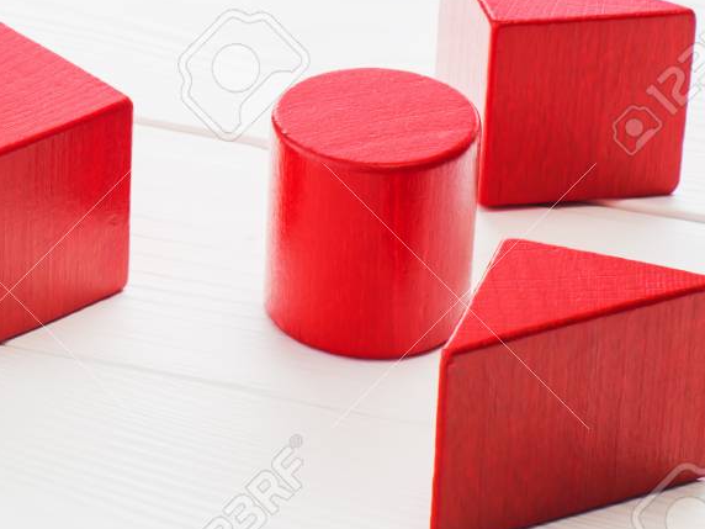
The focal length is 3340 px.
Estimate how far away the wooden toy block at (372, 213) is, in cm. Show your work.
Edges: (372, 68), (372, 360)
Physical span ≈ 5.2 cm
Apparent span = 360 - 68 = 292 px
Depth = focal length × physical span / apparent span = 3340 × 5.2 / 292 = 59.5 cm
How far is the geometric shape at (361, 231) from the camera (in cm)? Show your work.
Edges: (373, 67), (373, 360)
Physical span ≈ 5.2 cm
Apparent span = 360 - 67 = 293 px
Depth = focal length × physical span / apparent span = 3340 × 5.2 / 293 = 59.3 cm
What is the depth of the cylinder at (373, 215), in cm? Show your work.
Edges: (371, 67), (373, 361)
Physical span ≈ 5.2 cm
Apparent span = √((373 - 371)² + (361 - 67)²) = 294 px
Depth = focal length × physical span / apparent span = 3340 × 5.2 / 294 = 59.1 cm
